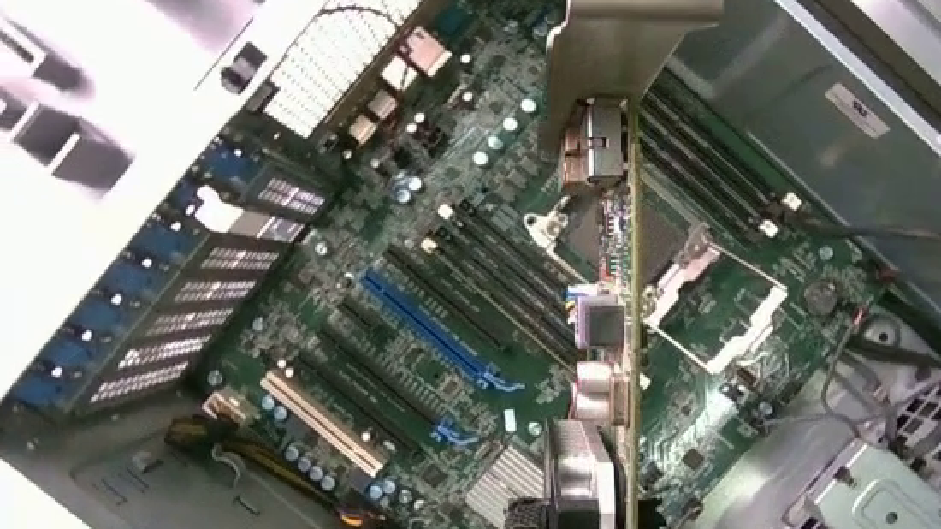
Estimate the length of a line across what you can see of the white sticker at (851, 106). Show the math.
Physical span ≈ 3.1 cm
Edges: (832, 87), (880, 135)
Span in the image = √((880 − 832)² + (135 − 87)²) = 68 px
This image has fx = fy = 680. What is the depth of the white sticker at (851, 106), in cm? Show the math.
Depth = focal length × physical span ÷ span in the image = 680 × 3.1 ÷ 68 = 31.0 cm
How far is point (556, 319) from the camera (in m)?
0.40
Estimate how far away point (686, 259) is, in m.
0.40
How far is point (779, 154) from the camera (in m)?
0.39
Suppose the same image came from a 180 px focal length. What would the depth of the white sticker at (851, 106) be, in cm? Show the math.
Depth = focal length × physical span ÷ span in the image = 180 × 3.1 ÷ 68 = 8.2 cm
